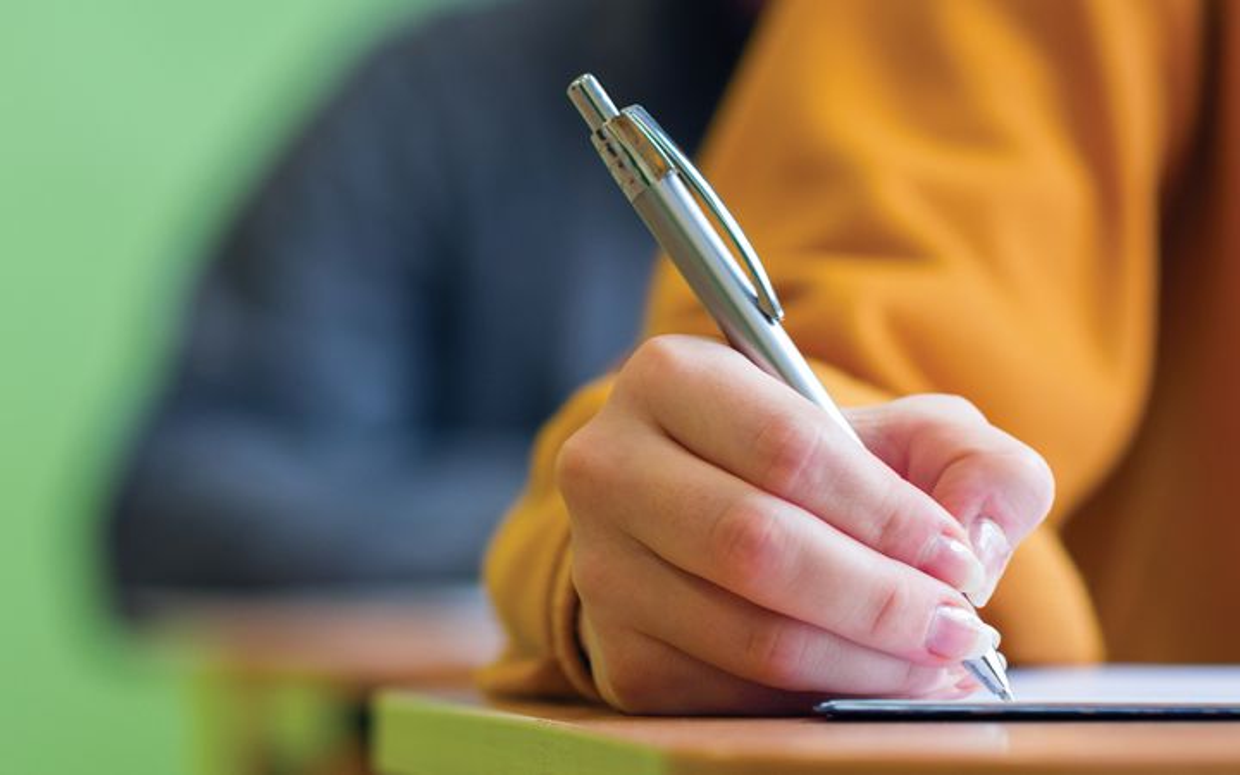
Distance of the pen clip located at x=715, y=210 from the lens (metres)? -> 0.536 m, roughly.
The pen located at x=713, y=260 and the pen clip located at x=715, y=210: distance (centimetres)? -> Straight line: 1.4 cm.
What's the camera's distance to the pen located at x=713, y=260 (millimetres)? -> 525 mm, roughly.
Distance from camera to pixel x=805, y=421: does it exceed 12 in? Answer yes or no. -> Yes
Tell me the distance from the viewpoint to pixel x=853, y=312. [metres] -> Somewhere near 0.678 m.
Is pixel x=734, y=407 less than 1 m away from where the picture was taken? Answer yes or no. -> Yes
